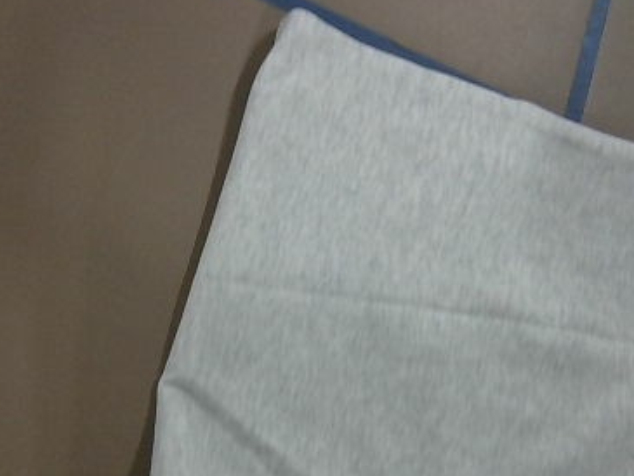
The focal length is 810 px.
- the surface at (355, 84)–the surface at (626, 473) distance: 22.7cm
- distance from the surface at (110, 369) to the surface at (82, 162): 8.6cm
- measured distance the surface at (49, 325) to the surface at (16, 79): 10.2cm
- closer to viewer the surface at (626, 473) vs the surface at (49, 325): The surface at (49, 325)
- the surface at (16, 79) depth from viewpoint: 33.3cm
- the surface at (426, 360) camera distance: 36.7cm
